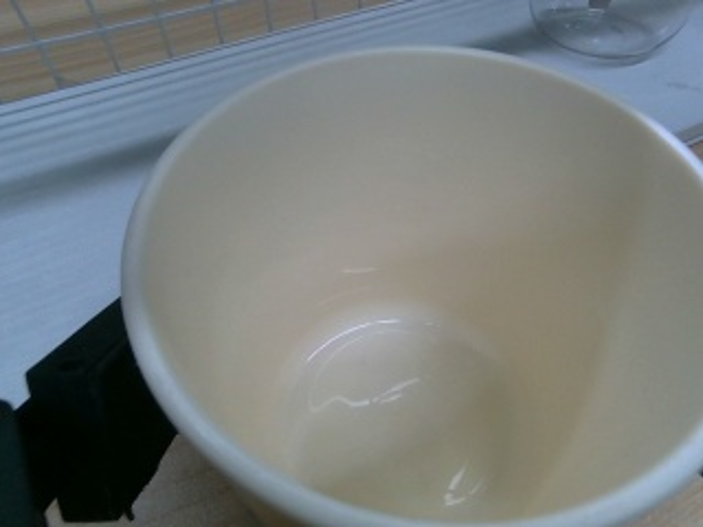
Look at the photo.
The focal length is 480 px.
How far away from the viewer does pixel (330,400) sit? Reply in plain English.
Around 11.5 centimetres.
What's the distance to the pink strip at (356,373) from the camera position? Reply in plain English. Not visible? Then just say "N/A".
N/A
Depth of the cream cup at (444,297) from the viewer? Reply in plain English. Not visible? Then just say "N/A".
Maybe 12.6 centimetres.
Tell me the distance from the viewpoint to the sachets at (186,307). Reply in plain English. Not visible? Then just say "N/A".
N/A
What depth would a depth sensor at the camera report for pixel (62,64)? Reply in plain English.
Looks like 25.3 centimetres.
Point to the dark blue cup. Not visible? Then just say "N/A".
N/A
